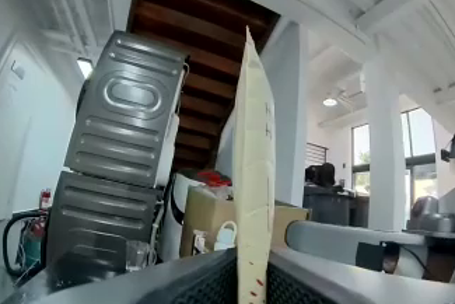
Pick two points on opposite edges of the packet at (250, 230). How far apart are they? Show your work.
True size ≈ 1.6 cm
Opposite edges: (235, 230), (272, 231)
Apparent size = √((272 - 235)² + (231 - 230)²) = 37 px
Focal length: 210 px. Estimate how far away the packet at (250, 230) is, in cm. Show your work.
Distance = focal length · true size / apparent size = 210 · 1.6 / 37 = 9.1 cm
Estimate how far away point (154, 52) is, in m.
1.14
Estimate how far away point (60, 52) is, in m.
2.34
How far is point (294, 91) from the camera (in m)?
1.56
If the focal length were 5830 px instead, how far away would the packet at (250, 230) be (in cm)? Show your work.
Distance = focal length · true size / apparent size = 5830 · 1.6 / 37 = 252.1 cm
